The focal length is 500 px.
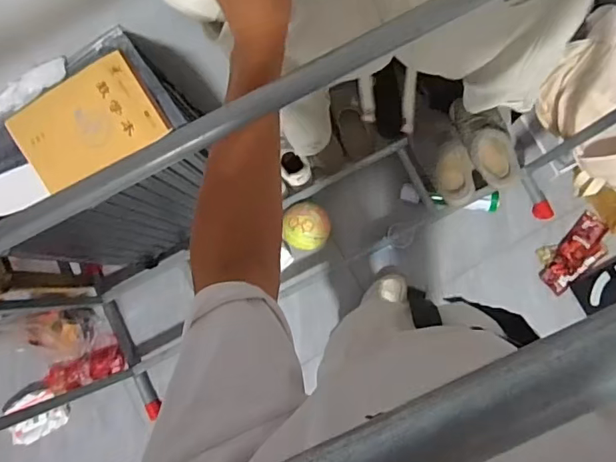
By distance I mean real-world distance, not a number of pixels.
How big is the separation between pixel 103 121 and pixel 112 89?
0.204ft

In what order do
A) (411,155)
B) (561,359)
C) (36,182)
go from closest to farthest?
(561,359), (36,182), (411,155)

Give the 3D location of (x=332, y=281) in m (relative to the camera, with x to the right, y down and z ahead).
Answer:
(0.078, 0.159, 1.584)

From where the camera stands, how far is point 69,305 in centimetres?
159.0

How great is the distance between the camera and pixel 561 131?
1.26m

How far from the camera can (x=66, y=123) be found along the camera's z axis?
94.3 cm

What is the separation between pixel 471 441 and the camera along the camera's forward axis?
183 millimetres

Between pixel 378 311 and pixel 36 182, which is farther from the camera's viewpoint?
pixel 36 182

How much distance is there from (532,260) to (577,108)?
519 millimetres

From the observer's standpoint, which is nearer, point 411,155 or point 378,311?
point 378,311

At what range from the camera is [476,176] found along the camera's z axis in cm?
148.4

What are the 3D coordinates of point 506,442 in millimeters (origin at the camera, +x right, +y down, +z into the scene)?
(72, 76, 182)

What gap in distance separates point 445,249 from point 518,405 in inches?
55.56

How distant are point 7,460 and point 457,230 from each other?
1619 millimetres

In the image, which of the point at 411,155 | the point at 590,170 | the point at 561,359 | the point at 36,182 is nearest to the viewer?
the point at 561,359

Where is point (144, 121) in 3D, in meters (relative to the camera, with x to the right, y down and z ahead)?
(-0.305, -0.205, 0.931)

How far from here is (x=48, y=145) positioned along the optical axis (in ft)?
3.09

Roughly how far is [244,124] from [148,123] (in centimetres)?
54.6

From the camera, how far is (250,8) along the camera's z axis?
1.435ft

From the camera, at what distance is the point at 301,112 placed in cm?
125.3

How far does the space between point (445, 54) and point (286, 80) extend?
59.3 centimetres

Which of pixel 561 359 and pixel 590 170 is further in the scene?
pixel 590 170

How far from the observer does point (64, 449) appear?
1639 mm
